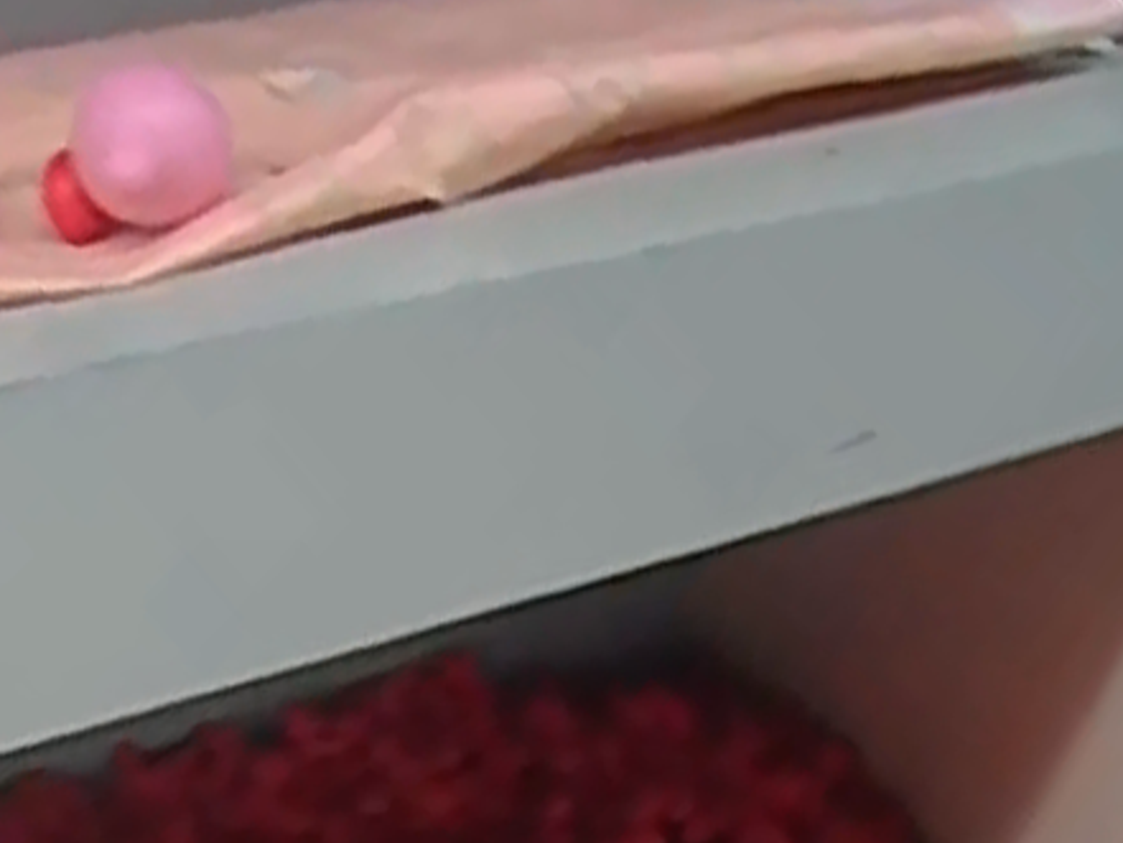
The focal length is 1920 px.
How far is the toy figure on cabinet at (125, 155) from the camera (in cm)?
35.5
